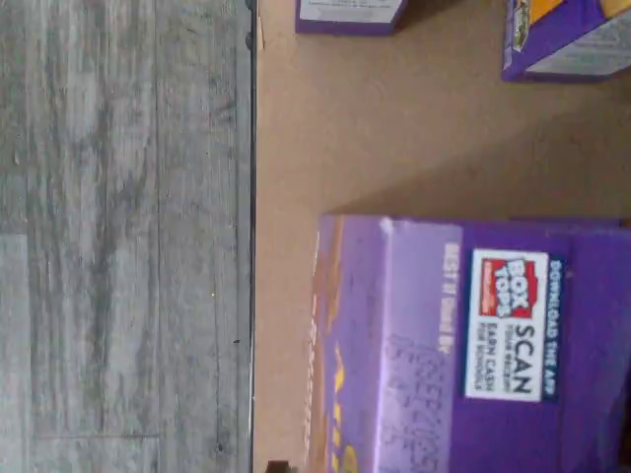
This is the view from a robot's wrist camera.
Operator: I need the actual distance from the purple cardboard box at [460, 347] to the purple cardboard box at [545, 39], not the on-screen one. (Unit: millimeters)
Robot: 196 mm.
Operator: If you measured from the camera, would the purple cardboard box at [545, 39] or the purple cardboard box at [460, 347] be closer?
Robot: The purple cardboard box at [460, 347].
